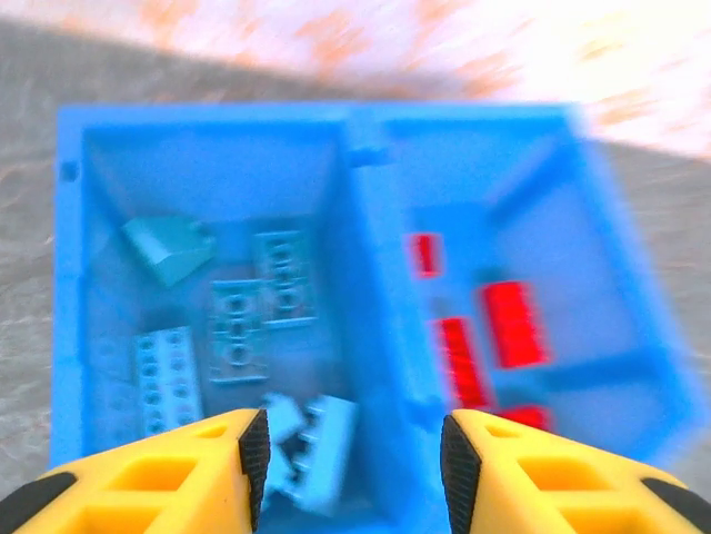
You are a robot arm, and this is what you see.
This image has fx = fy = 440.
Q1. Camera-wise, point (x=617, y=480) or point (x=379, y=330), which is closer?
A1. point (x=617, y=480)

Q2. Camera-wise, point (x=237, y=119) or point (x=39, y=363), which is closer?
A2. point (x=237, y=119)

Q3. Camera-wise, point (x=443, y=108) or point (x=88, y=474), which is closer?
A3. point (x=88, y=474)

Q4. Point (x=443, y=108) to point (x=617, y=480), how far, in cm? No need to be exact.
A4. 24

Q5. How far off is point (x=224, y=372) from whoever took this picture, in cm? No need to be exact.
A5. 28

